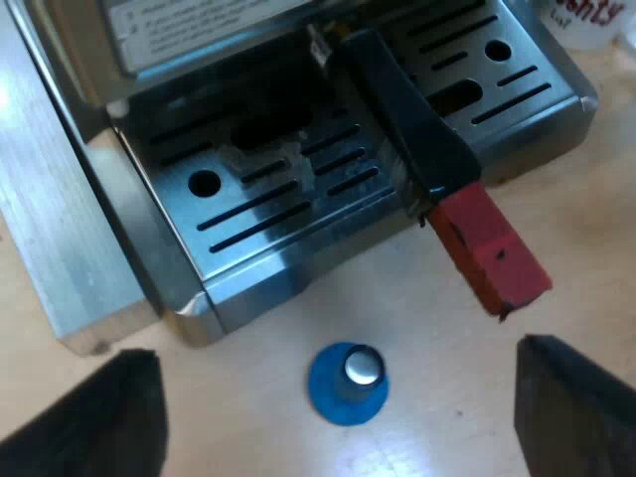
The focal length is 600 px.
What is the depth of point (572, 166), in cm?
45.9
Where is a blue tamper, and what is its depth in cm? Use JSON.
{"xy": [349, 383], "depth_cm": 31.6}
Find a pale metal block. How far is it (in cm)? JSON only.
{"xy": [60, 258], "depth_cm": 34.1}
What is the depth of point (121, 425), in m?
0.098
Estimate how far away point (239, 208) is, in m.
0.358
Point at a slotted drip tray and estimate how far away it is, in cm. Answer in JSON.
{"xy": [258, 209], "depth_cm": 35.8}
